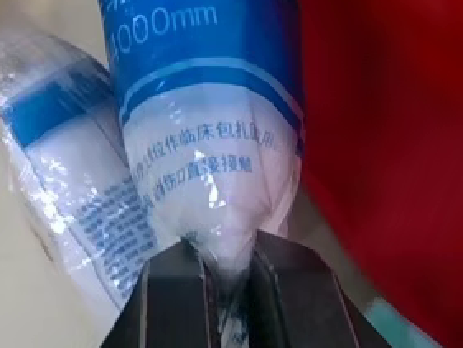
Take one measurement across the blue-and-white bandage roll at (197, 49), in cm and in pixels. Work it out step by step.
Physical size ≈ 3.3 cm
Edges: (108, 63), (297, 35)
Size in the image = √((297 − 108)² + (63 − 35)²) = 191 px
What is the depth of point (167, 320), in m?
0.071
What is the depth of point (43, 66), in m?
0.140
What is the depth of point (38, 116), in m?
0.133
